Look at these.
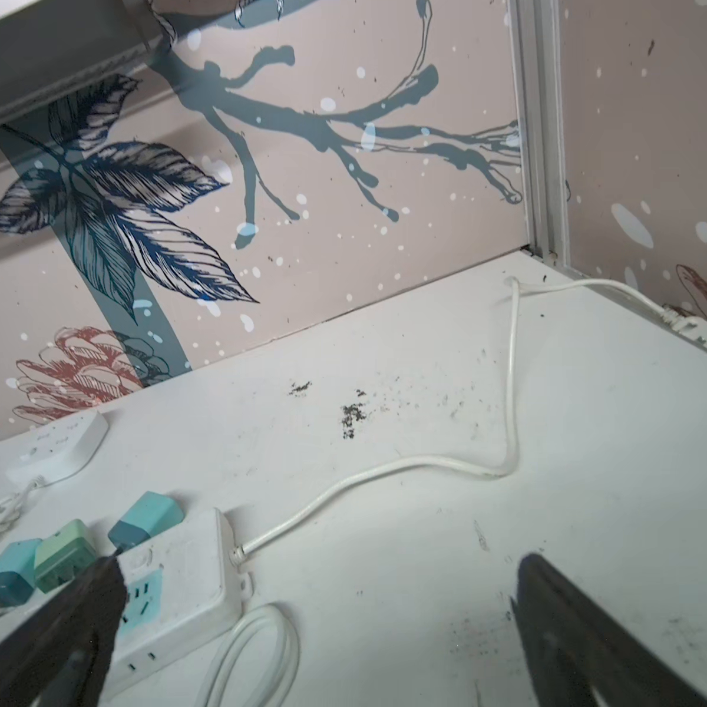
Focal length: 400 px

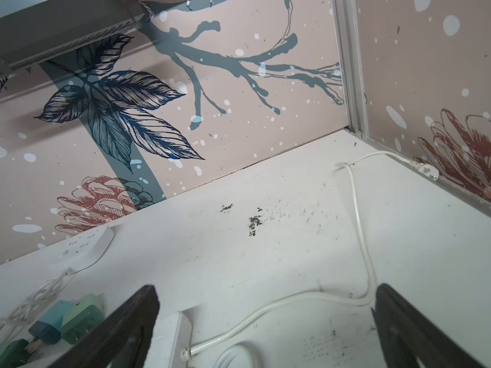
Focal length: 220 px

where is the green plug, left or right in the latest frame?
left
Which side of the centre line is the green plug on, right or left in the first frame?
left
